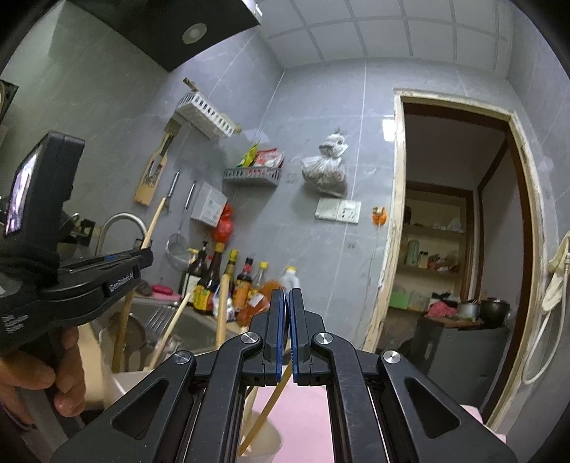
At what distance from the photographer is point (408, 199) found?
6.408 ft

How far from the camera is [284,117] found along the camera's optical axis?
3.591 ft

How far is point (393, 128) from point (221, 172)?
0.83 metres

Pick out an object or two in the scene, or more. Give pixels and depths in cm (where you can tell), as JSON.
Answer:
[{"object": "chopstick", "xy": [151, 228]}, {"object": "dark ladle", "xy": [134, 331], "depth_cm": 15.9}, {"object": "small white cup", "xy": [266, 442]}, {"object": "cream tub", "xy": [107, 360]}, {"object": "thin bamboo stick", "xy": [267, 409]}, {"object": "metal fork", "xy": [156, 318]}]

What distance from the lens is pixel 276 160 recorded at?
3.098 feet

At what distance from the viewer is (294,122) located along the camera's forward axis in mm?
1051

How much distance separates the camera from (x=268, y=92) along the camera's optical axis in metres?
1.16

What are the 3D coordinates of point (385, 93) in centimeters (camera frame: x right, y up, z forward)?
(53.2, 75.1, 86.0)

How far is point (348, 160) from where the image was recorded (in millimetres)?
858

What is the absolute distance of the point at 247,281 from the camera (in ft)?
2.83

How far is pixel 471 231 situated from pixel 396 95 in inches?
58.18

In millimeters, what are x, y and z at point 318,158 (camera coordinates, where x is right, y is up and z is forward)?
(141, 318, 827)

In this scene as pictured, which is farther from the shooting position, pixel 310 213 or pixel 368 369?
pixel 310 213

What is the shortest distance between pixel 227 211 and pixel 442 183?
6.496 feet

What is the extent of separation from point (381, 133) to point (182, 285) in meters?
1.09

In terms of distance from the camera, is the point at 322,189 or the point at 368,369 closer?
the point at 368,369

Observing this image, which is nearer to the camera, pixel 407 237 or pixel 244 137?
pixel 244 137

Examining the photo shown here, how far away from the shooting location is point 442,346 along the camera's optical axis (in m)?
0.76
